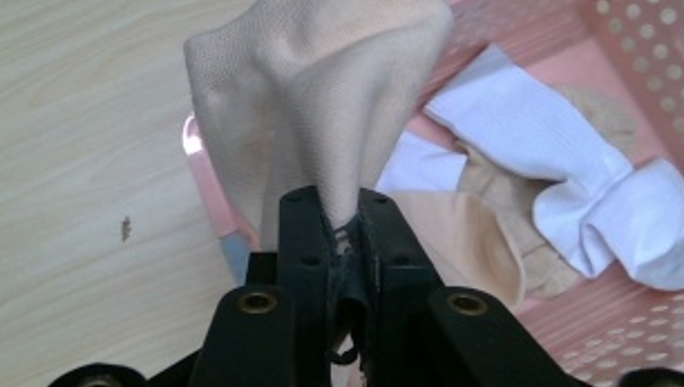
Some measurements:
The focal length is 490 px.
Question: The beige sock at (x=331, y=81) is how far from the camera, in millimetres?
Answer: 110

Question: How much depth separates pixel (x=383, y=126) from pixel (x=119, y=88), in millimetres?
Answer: 193

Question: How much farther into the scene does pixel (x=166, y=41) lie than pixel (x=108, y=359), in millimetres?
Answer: 47

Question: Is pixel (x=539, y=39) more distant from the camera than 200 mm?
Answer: yes

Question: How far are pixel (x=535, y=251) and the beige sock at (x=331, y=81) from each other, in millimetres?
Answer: 233

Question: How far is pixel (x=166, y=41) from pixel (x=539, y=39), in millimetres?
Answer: 260

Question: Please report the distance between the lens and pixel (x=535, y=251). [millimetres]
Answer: 303

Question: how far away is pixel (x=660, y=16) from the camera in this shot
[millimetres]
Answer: 314

